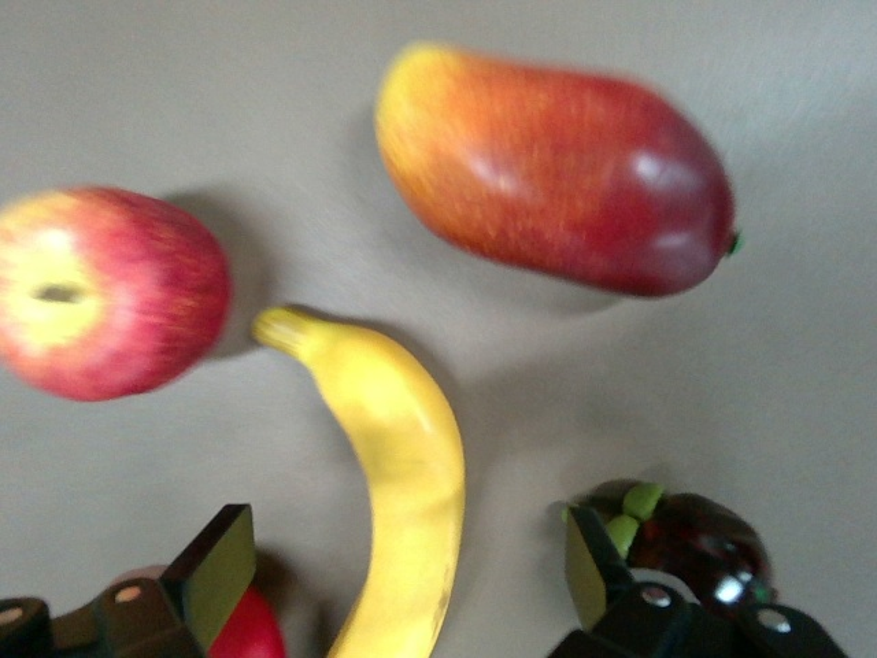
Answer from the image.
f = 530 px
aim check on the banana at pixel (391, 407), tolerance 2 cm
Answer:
no
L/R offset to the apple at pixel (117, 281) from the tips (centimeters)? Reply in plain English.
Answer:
For the fingers to line up with the apple at pixel (117, 281), the hand should shift 8.6 cm to the left.
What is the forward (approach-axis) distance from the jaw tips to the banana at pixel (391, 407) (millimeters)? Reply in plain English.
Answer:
In the gripper's forward direction, the gap from the tips to the banana at pixel (391, 407) measures 27 mm.
